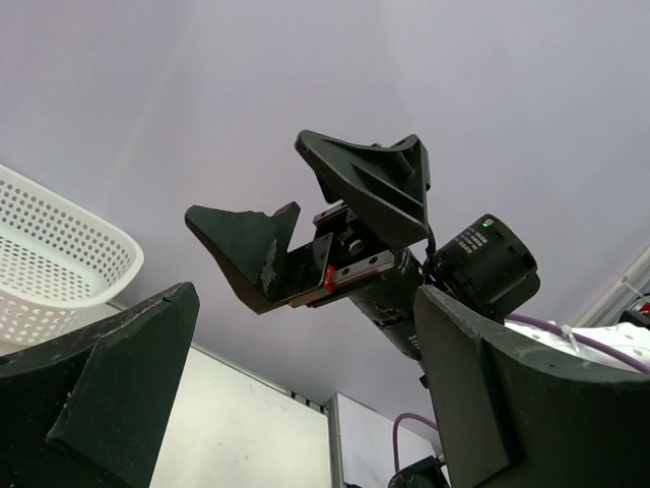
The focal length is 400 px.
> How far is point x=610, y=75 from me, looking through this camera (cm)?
57.9 centimetres.
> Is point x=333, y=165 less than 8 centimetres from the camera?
No.
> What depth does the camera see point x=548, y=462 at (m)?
0.066 metres.
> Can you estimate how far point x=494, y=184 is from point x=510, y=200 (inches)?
1.6 inches.
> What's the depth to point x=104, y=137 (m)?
0.585 metres.
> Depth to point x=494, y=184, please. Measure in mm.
624 millimetres.
